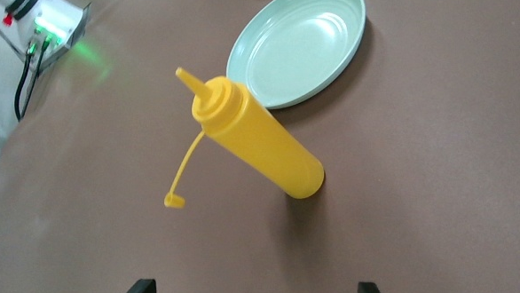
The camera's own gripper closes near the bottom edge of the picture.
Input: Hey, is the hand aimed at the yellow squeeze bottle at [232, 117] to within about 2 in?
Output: Nope.
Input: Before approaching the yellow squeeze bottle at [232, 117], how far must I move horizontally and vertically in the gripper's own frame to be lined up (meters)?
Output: 0.024 left; 0.083 up
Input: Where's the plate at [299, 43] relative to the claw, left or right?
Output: right
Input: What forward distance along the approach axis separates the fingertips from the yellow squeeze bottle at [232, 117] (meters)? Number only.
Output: 0.089
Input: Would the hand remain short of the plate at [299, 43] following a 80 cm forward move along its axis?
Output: Nope.
